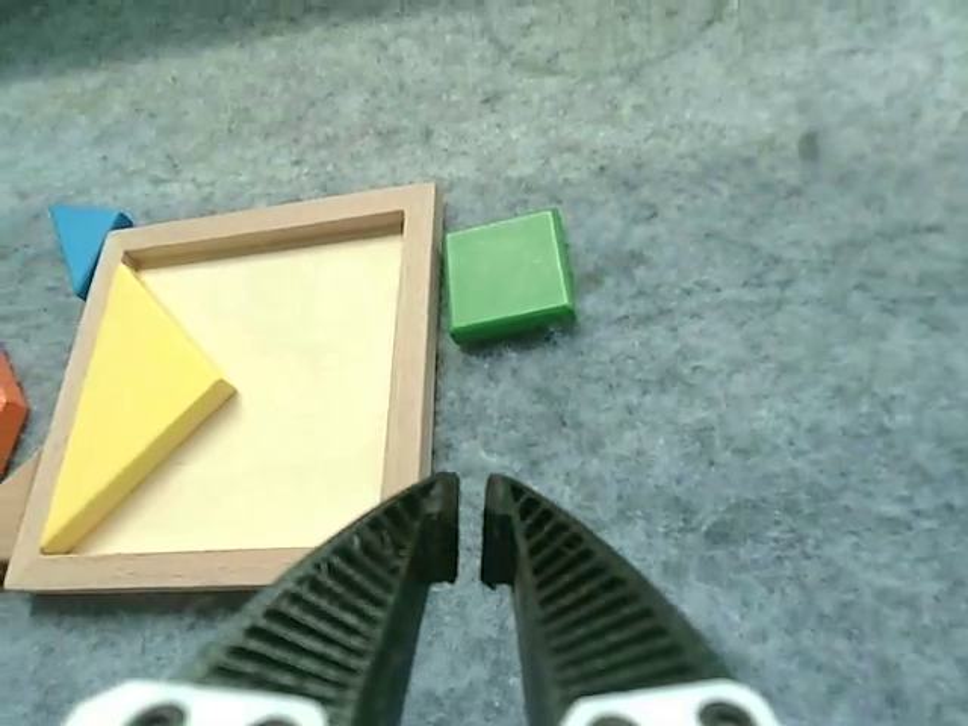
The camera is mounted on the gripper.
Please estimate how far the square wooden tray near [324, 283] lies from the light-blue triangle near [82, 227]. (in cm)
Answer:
About 9.8 cm, straight-line.
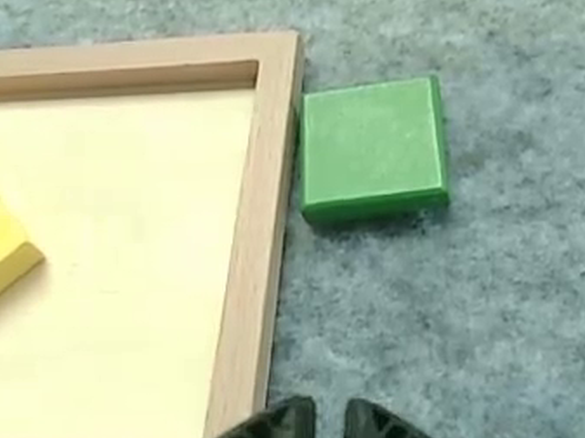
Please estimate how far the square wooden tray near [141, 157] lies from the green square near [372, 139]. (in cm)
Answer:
About 6.4 cm, straight-line.
